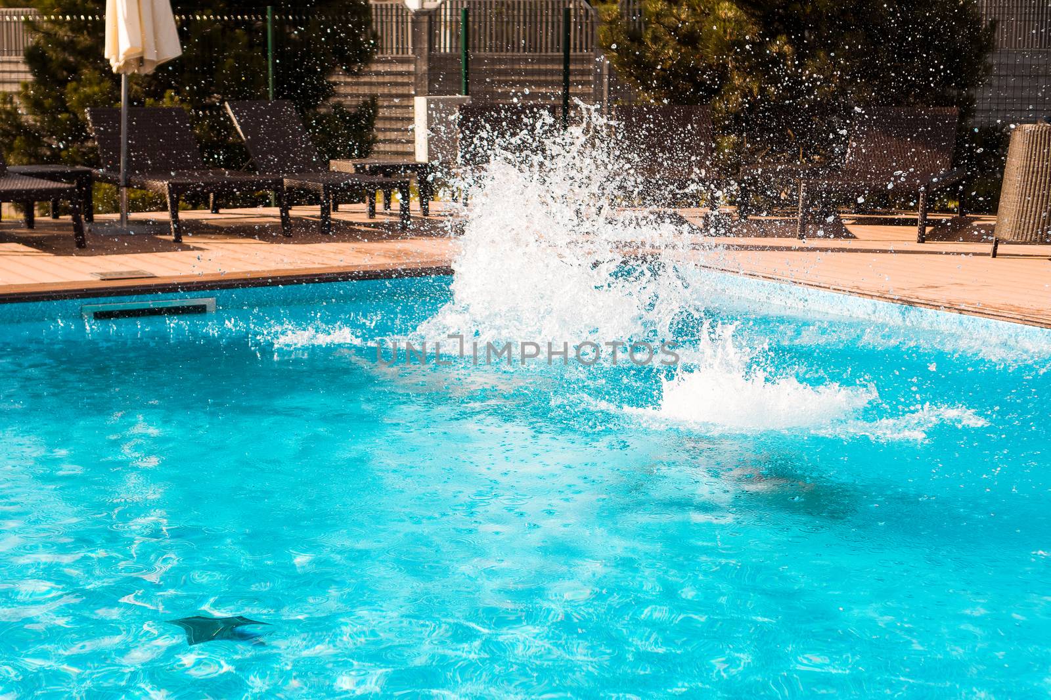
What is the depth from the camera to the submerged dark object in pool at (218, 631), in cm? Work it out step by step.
Opposite edges: (182, 628), (267, 624)
True size across the view ≈ 23.4 cm
Size in the image = √((267 - 182)² + (628 - 624)²) = 85 px
Focal length ≈ 1120 px
Distance from the camera = focal length · true size / size in the image = 1120 · 23.4 / 85 = 308.3 cm
